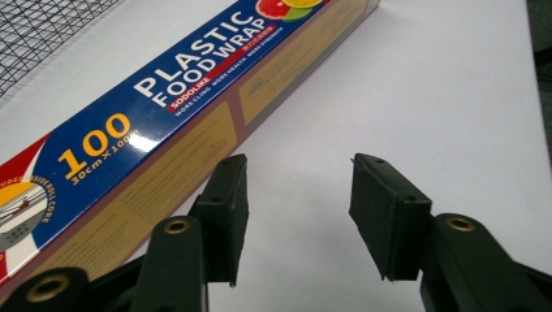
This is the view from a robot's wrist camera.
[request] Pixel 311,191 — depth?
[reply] Depth: 0.170 meters.
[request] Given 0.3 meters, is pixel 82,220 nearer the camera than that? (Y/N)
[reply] Y
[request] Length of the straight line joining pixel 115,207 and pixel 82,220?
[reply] I'd say 0.013 meters.
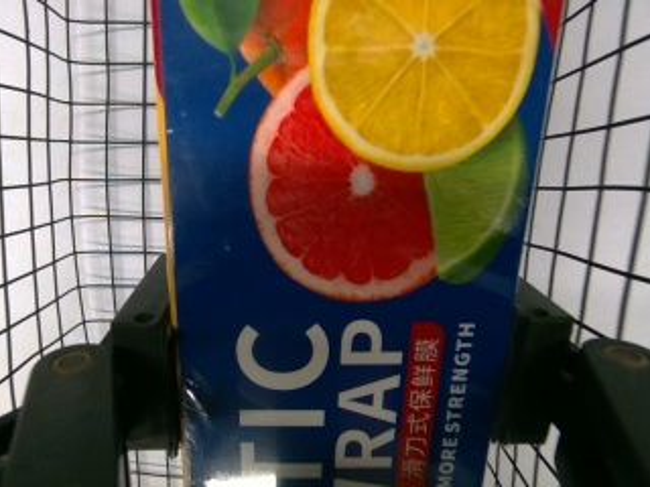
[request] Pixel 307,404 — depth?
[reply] Depth: 0.062 meters.
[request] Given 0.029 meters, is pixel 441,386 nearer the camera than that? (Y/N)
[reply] N
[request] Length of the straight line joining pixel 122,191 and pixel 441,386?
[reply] I'd say 0.135 meters.
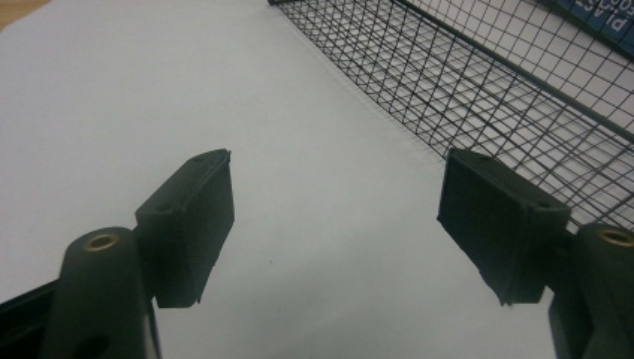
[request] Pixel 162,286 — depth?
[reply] Depth: 0.076 meters.
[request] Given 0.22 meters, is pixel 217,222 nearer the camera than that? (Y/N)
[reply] Y
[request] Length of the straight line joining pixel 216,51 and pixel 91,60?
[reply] I'd say 0.099 meters.
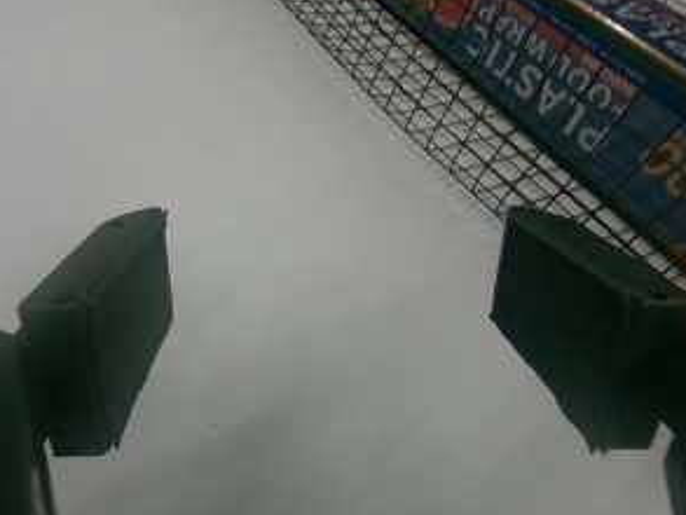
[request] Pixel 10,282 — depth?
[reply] Depth: 0.134 meters.
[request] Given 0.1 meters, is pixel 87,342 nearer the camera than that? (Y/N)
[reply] Y
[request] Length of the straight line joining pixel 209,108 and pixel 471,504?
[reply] I'd say 0.170 meters.
